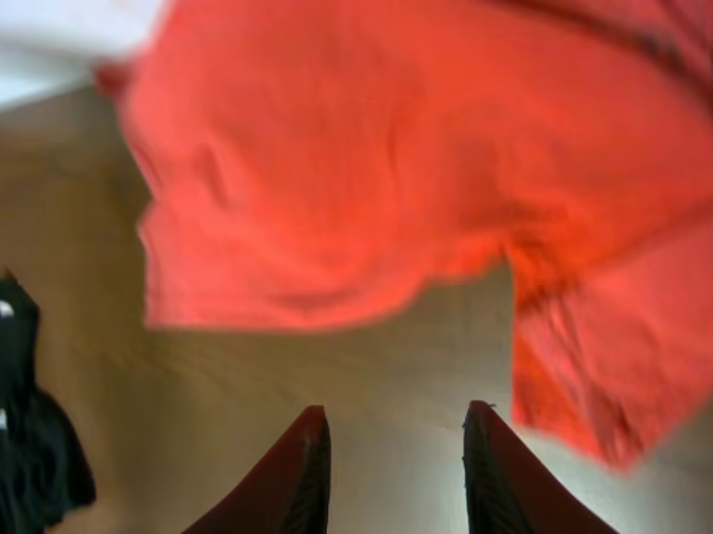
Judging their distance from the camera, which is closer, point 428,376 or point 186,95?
point 428,376

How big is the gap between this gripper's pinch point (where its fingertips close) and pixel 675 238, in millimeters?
251

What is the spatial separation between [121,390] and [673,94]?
0.624 meters

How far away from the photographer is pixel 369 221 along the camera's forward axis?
38.7 centimetres

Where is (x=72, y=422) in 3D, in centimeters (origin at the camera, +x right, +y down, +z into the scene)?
(-37.5, 20.6, 66.6)

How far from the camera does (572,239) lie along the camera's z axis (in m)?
0.297

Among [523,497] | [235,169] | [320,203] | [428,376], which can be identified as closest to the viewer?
[523,497]

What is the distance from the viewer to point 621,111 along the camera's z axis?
279 millimetres

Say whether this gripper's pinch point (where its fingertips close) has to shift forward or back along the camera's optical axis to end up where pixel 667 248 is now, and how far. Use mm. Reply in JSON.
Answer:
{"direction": "forward", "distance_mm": 173}

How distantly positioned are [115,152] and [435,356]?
0.472 m

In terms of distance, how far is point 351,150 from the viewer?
1.293 feet

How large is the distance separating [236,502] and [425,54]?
1.142ft

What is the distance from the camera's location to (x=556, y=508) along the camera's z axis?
60 millimetres

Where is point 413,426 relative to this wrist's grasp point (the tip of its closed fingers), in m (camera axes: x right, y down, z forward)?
(0.037, 0.088, 0.272)

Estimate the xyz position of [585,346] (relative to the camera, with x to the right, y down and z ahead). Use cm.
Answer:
(14.6, 5.0, 29.4)

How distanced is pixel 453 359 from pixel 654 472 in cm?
14.1

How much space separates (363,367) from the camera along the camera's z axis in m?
0.393

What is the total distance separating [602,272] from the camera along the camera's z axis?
0.943 ft

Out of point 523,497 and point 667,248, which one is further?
point 667,248

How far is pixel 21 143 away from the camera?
0.743 meters

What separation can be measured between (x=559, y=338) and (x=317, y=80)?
27.9 centimetres

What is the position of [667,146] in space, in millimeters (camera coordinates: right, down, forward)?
(182, -71, 266)

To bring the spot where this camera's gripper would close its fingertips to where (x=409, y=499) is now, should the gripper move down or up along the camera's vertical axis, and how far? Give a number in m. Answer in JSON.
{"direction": "down", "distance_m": 0.145}

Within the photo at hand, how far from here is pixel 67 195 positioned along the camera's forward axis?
0.666m

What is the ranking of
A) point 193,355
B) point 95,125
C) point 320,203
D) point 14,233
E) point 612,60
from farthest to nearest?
1. point 14,233
2. point 95,125
3. point 193,355
4. point 320,203
5. point 612,60

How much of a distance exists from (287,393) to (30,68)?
52.0cm

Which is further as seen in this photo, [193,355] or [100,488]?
[100,488]
